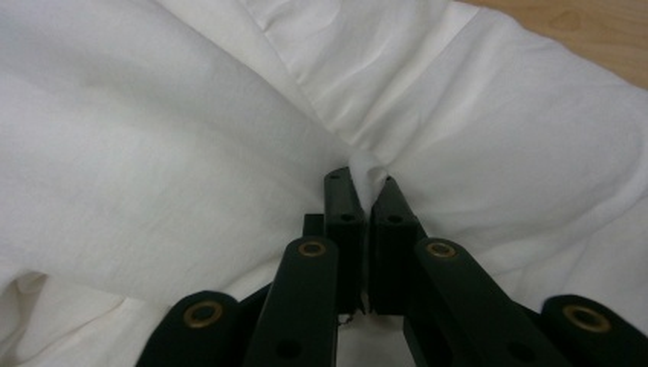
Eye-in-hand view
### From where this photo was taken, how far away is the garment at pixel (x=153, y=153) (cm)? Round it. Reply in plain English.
12 cm.

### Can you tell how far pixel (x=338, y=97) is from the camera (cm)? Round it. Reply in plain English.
It's roughly 12 cm from the lens.

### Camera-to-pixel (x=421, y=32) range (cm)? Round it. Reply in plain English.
Approximately 13 cm.

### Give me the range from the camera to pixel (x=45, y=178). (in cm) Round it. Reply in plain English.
It's about 11 cm away.

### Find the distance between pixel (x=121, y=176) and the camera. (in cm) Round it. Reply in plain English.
11 cm.

